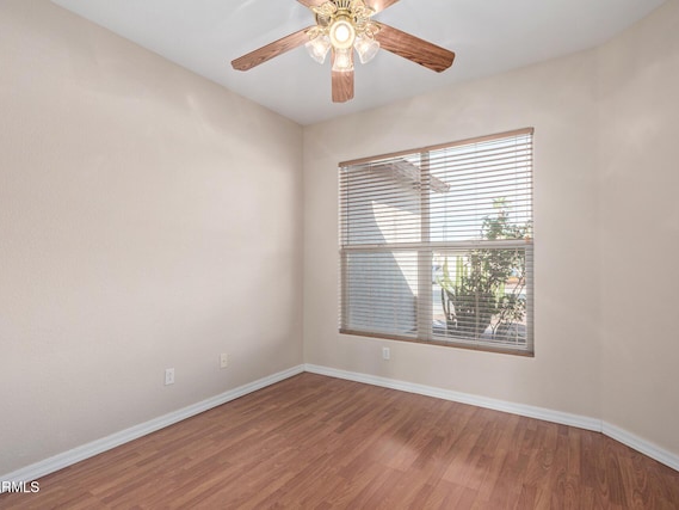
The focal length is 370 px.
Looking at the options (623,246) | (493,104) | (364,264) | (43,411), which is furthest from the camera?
(364,264)

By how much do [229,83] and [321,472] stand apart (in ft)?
10.2

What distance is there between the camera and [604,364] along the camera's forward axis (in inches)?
104

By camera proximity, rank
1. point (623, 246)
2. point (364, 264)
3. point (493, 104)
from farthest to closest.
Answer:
1. point (364, 264)
2. point (493, 104)
3. point (623, 246)

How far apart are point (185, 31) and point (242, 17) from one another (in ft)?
1.50

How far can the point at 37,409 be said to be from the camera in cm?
212

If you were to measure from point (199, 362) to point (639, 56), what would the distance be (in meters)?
3.88

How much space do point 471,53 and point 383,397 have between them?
295 centimetres

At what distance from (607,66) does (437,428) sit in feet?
9.51

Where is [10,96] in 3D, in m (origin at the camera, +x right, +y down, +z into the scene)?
(-1.84, -0.89, 2.04)

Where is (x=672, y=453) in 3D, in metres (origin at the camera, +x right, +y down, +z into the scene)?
(2.01, 1.19, 2.24)

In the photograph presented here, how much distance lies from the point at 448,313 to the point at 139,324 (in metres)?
2.54

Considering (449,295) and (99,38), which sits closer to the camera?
(99,38)

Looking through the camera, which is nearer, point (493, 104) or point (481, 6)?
point (481, 6)

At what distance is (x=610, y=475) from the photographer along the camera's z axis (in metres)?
2.14

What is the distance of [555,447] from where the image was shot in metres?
2.46

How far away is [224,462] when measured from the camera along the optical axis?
90.0 inches

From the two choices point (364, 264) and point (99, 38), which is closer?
point (99, 38)

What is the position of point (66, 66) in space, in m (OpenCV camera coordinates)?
(-1.70, -1.17, 2.27)

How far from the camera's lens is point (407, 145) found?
357cm

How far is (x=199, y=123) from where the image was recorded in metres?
3.09

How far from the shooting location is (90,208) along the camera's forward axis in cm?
236

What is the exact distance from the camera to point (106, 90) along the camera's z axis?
8.09 ft
